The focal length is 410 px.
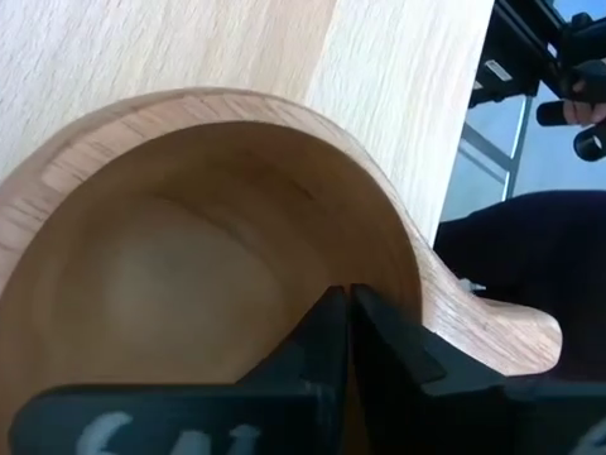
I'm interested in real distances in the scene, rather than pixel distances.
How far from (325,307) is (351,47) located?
0.116 m

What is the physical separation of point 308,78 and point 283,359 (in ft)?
0.378

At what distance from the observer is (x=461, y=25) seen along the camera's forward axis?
7.81 inches

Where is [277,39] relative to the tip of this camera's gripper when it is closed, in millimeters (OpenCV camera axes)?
(-21, -86, 34)

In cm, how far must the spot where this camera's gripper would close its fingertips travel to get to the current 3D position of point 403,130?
10.0

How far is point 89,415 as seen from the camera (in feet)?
0.117

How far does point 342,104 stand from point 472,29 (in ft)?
0.312

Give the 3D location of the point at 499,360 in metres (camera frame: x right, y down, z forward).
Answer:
(0.052, 0.035, 0.107)

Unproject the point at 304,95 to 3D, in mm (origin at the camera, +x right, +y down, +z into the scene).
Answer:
(1, -49, 151)

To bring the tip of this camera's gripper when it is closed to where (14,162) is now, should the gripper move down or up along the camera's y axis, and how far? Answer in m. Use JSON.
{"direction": "up", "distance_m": 0.036}

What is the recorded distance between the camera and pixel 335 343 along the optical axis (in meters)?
0.072

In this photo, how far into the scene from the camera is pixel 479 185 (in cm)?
164.8

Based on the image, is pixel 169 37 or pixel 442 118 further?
pixel 442 118

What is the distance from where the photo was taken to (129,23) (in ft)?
0.379

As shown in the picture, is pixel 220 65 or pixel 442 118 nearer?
pixel 220 65

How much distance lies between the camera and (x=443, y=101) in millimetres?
193

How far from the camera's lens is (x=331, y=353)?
68mm

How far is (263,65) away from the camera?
14.1 cm

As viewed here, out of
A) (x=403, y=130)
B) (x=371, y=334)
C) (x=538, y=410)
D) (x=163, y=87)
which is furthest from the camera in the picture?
(x=403, y=130)

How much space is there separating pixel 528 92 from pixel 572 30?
77 millimetres

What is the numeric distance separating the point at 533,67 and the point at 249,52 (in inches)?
18.54

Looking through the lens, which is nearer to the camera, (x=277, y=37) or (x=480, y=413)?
(x=480, y=413)

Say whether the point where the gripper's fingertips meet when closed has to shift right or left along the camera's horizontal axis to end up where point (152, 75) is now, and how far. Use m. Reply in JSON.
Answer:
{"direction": "left", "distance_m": 0.055}

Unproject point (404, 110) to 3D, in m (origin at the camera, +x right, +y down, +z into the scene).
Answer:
(0.045, -0.051, 0.180)

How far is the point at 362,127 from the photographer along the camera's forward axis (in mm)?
167

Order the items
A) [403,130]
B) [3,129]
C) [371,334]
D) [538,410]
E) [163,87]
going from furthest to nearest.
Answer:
[403,130], [163,87], [3,129], [371,334], [538,410]
